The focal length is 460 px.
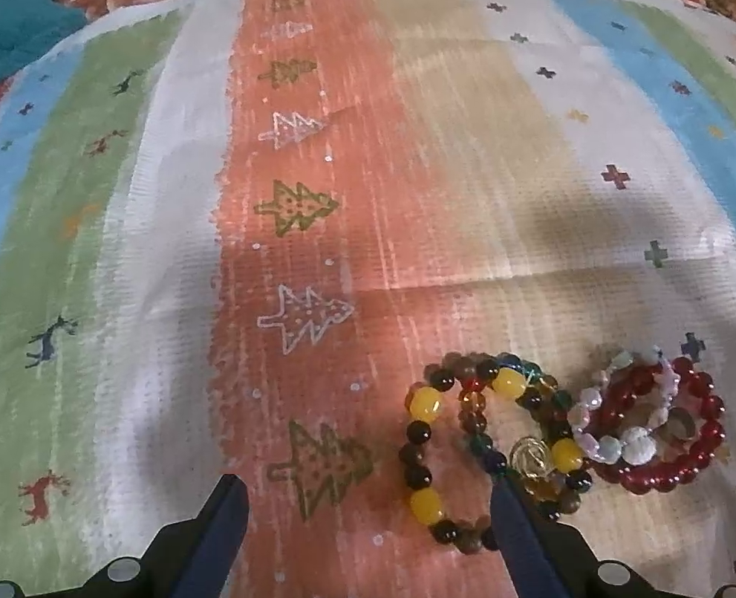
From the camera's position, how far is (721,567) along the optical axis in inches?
5.33

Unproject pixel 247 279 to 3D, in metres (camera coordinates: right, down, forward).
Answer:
(-0.057, -0.010, 0.214)

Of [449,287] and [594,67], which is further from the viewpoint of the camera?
[594,67]

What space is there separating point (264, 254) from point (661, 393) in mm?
204

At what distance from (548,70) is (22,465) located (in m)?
0.428

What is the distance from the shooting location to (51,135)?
0.304 metres

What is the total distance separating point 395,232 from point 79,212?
20.1 centimetres

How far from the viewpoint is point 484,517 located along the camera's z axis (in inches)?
6.22

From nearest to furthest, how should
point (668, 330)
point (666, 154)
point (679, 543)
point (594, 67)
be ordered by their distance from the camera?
point (679, 543)
point (668, 330)
point (666, 154)
point (594, 67)

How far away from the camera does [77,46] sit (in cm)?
39.0

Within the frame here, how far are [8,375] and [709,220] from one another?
43.1cm

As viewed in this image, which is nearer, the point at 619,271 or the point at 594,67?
the point at 619,271

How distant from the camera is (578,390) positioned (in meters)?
0.186

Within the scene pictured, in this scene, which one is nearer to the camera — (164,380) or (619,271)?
(164,380)

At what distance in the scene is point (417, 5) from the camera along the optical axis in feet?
1.186

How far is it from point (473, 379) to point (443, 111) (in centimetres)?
18.1

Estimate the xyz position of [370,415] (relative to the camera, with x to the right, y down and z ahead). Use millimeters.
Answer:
(1, 47, 180)

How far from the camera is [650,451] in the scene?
164 millimetres

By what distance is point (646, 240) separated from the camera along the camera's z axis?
0.225 metres

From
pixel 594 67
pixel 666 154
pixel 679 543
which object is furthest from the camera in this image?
pixel 594 67

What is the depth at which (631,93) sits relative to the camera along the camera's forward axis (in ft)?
0.982

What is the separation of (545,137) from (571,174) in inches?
1.34

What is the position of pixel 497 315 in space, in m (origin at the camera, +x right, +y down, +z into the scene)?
(0.060, 0.007, 0.205)
